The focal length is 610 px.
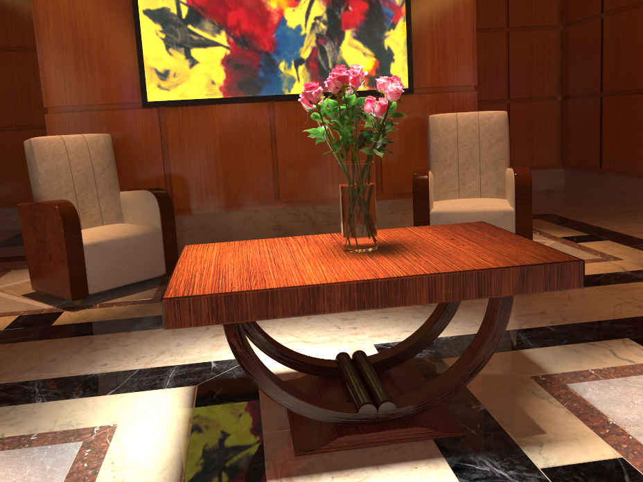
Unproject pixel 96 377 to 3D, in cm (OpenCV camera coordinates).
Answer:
(-90, 54, 248)

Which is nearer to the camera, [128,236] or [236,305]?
[236,305]

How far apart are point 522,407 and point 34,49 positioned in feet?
20.0

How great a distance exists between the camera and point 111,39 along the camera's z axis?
4292 mm

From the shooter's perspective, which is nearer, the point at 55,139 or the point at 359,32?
the point at 55,139

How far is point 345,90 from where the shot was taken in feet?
6.15

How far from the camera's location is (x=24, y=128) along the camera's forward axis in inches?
251

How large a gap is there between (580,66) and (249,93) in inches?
163

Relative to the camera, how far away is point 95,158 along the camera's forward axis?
3.95 m

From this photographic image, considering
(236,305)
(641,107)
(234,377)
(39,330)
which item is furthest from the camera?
(641,107)

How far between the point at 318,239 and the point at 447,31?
3.00 meters

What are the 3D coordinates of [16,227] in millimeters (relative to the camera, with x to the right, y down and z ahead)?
(-3265, -146, 6581)

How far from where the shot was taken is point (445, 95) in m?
4.69

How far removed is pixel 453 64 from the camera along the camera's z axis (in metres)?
4.66

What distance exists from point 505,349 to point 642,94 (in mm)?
4303

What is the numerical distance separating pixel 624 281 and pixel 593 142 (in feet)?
12.1

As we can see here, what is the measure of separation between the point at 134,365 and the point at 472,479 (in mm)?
1503

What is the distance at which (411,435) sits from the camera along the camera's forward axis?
186 cm

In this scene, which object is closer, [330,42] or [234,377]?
[234,377]

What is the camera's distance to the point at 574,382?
7.18ft

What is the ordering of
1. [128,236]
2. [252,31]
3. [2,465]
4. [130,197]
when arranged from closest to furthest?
1. [2,465]
2. [128,236]
3. [130,197]
4. [252,31]

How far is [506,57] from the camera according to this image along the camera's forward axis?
694 centimetres

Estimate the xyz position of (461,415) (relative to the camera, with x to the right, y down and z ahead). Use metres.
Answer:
(0.45, 0.56, 2.00)
